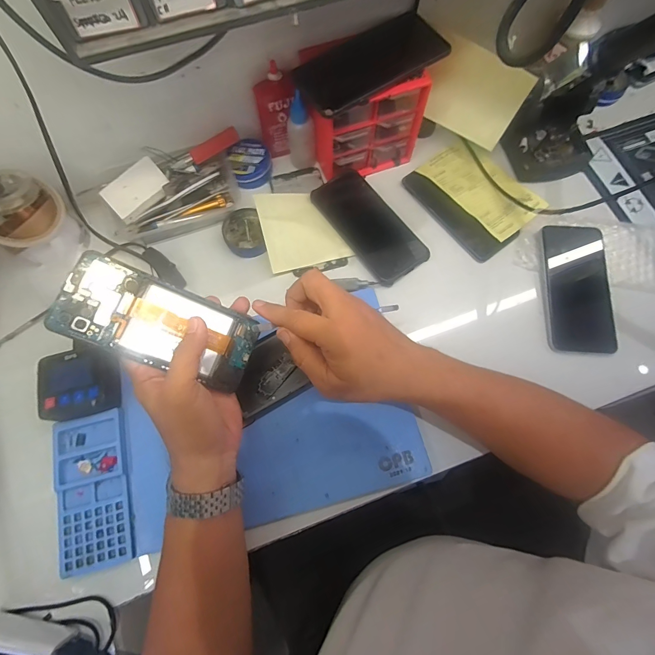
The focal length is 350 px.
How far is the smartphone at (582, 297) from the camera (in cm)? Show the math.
Edge pixels: (567, 225), (584, 353)
Physical size across the view ≈ 15.7 cm
Size in pixels = √((584 - 567)² + (353 - 225)²) = 129 px
Distance from the camera = focal length × physical size / size in pixels = 350 × 15.7 / 129 = 42.6 cm
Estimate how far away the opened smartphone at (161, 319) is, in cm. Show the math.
Edge pixels: (61, 286), (246, 364)
Physical size across the view ≈ 17.7 cm
Size in pixels = √((246 - 61)² + (364 - 286)²) = 201 px
Distance from the camera = focal length × physical size / size in pixels = 350 × 17.7 / 201 = 30.8 cm
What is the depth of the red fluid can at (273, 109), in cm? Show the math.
Edge pixels: (269, 61), (288, 153)
Physical size across the view ≈ 12.1 cm
Size in pixels = √((288 - 269)² + (153 - 61)²) = 94 px
Distance from the camera = focal length × physical size / size in pixels = 350 × 12.1 / 94 = 45.1 cm
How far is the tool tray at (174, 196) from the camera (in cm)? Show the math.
Edge pixels: (108, 208), (231, 168)
Physical size across the view ≈ 16.8 cm
Size in pixels = √((231 - 108)² + (208 - 168)²) = 129 px
Distance from the camera = focal length × physical size / size in pixels = 350 × 16.8 / 129 = 45.6 cm
